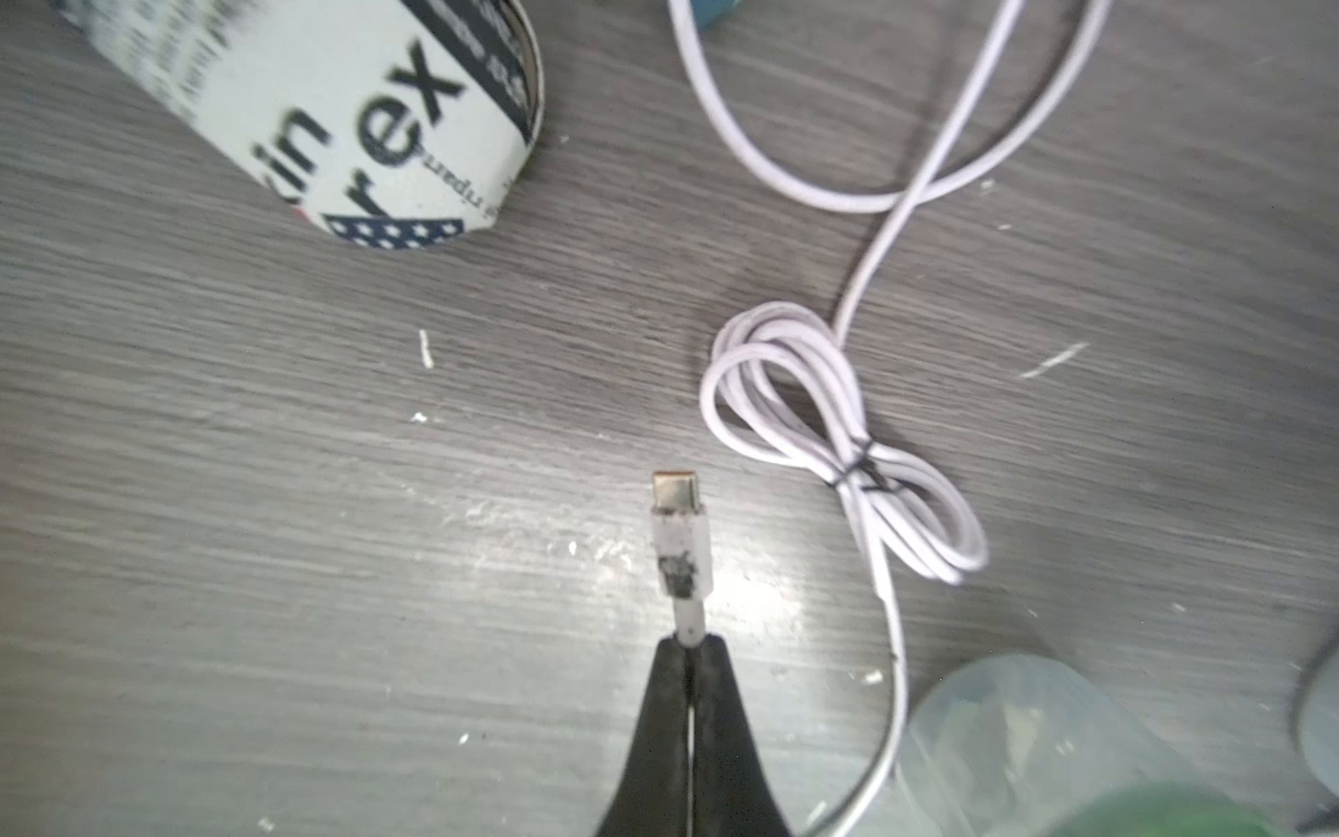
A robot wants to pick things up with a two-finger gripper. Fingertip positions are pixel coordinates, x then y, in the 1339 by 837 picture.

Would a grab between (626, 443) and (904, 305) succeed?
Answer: Yes

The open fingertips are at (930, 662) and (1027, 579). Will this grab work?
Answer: No

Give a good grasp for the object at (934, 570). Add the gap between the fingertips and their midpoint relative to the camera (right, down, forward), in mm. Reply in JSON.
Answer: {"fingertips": [[794, 518], [898, 414]], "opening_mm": 41, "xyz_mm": [48, 18, 138]}

